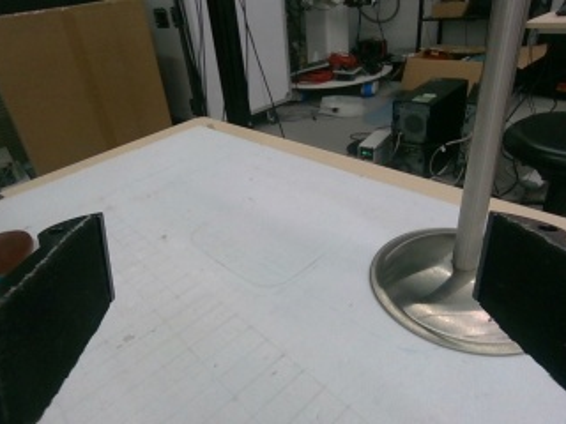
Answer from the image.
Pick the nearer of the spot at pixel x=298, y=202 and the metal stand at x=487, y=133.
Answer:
That's the metal stand at x=487, y=133.
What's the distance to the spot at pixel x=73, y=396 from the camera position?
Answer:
26.6cm from the camera.
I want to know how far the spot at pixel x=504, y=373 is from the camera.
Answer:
Close to 25.6cm.
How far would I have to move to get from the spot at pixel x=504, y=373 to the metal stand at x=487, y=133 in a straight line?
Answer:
Straight line: 15.4cm.
